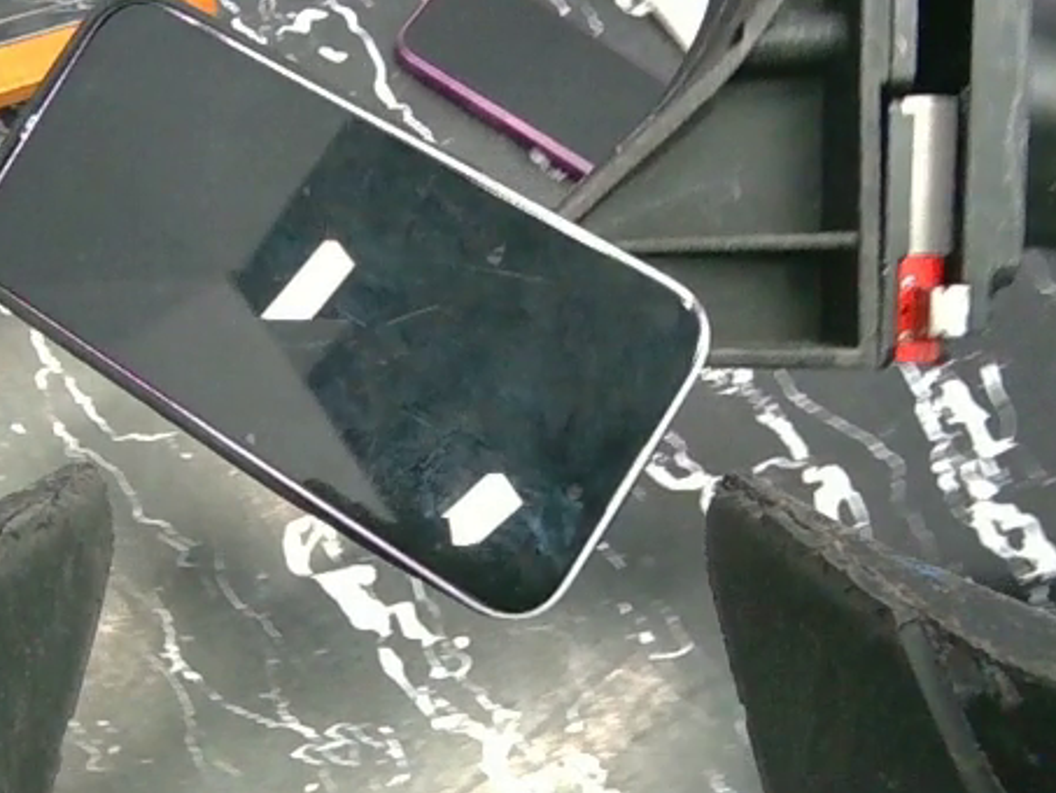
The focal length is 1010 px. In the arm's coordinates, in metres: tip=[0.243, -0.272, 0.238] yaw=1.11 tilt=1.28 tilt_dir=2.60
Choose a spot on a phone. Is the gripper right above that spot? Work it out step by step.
Phone: at (416, 351)
Going straight down, the gripper lands at: (347, 555)
Error right in the picture ~ 0.009 m
Error up in the picture ~ 0.036 m
Picture right, in the arm's axes = (cos(yaw), sin(yaw)) = (cos(1.11), sin(1.11)) = (0.445, 0.896)
Picture up, in the arm's axes = (-sin(yaw), cos(yaw)) = (-0.896, 0.445)
Move = error right * picture right + error up * picture up = 0.009 * (0.445, 0.896) + 0.036 * (-0.896, 0.445) = (-0.028, 0.024) m
Goal = tip + move = (0.243, -0.272) + (-0.028, 0.024) = (0.215, -0.248) m
Distance to move = sqrt((-0.028)**2 + 0.024**2) = 0.037 m
Lined up (within 0.02 m)? 0.037 >= 0.02, so no
